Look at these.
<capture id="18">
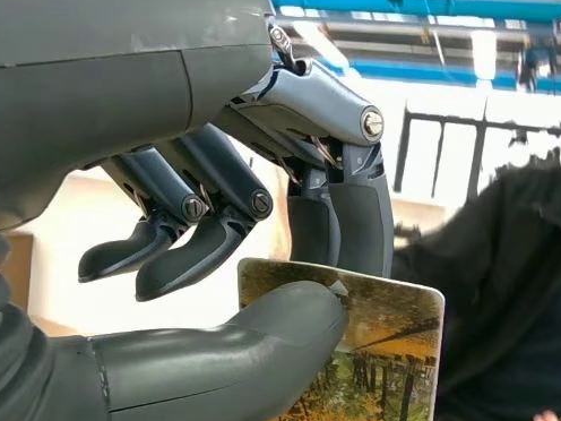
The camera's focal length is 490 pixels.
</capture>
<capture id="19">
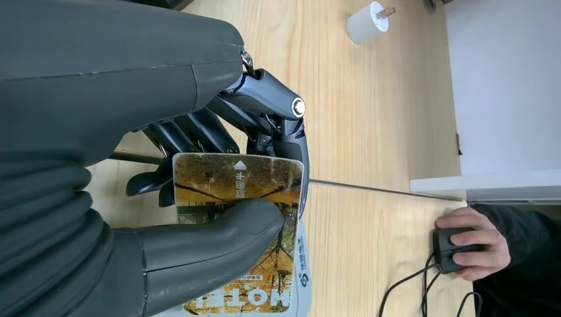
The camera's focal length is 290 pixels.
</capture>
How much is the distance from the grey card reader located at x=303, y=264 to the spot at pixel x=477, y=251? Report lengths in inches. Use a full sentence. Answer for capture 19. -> The real-world distance between the grey card reader located at x=303, y=264 and the spot at pixel x=477, y=251 is approximately 12.2 inches.
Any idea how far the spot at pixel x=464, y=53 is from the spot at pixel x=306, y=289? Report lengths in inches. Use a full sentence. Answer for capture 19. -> From the spot at pixel x=464, y=53 to the spot at pixel x=306, y=289 it is 22.9 inches.
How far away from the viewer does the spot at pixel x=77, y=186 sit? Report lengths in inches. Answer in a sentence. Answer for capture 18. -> The distance from the camera to the spot at pixel x=77, y=186 comes out to 30.0 inches.
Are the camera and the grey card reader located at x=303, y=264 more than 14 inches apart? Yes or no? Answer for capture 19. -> no
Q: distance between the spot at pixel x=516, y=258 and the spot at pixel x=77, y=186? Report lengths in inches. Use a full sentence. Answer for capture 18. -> The spot at pixel x=77, y=186 lies at a distance from the spot at pixel x=516, y=258 of about 26.6 inches.
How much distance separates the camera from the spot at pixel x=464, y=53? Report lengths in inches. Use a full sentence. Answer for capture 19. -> From the look of it, the spot at pixel x=464, y=53 is 22.3 inches from the camera.
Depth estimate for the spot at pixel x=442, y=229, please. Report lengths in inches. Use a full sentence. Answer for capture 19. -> The distance between the lens and the spot at pixel x=442, y=229 is 16.2 inches.
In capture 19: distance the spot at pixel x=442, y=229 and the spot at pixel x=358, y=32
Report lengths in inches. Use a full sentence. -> A straight line from the spot at pixel x=442, y=229 to the spot at pixel x=358, y=32 would be 11.8 inches long.
